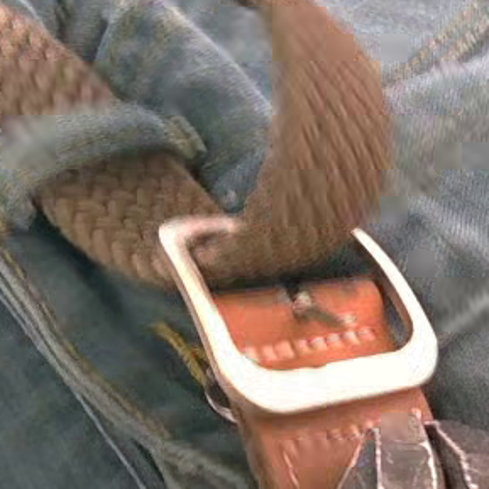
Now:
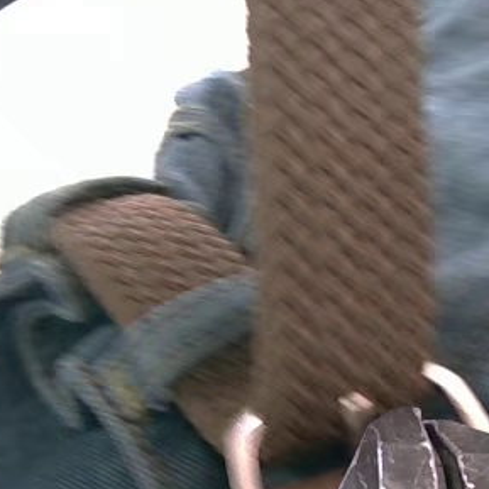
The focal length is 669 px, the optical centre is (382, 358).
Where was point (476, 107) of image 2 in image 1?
out of view
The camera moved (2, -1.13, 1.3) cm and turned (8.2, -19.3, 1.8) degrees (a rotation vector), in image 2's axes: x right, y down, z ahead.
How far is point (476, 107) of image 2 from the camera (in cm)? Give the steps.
Same point in image 1: out of view, so can't triangulate
Estimated depth ≈ 18.2 cm
